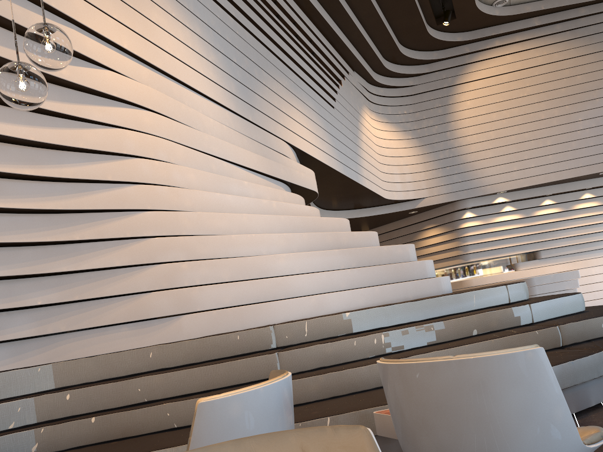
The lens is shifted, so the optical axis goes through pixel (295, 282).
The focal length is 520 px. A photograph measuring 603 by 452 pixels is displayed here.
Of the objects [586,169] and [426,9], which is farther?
[586,169]

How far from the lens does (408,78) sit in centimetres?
1073

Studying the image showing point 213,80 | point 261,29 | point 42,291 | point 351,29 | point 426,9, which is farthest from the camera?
point 426,9

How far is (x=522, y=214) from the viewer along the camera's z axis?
11.0 meters

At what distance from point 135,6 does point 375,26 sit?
6.33 metres

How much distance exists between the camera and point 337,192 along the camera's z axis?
350 inches

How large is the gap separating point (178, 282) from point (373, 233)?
7.07 ft

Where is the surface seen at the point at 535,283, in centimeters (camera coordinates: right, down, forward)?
(475, 2, 1026)

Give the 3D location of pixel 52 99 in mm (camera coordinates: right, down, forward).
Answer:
(-1409, -1059, 3014)

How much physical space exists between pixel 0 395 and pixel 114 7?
257 cm

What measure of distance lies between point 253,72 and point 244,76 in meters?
0.27

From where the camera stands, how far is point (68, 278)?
10.6 feet

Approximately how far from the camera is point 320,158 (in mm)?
6836

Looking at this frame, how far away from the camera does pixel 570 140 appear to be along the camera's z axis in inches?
402

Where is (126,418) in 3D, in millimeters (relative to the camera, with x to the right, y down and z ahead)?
(-1028, 830, 3154)

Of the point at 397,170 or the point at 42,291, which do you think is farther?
the point at 397,170

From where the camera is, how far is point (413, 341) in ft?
12.5

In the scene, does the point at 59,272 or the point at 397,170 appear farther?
the point at 397,170

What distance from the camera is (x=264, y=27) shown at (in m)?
5.84

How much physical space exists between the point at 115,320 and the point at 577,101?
33.9 ft

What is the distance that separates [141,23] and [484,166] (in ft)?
27.6

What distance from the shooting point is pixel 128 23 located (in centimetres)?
354

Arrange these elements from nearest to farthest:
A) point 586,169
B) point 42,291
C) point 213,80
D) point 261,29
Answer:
point 42,291, point 213,80, point 261,29, point 586,169
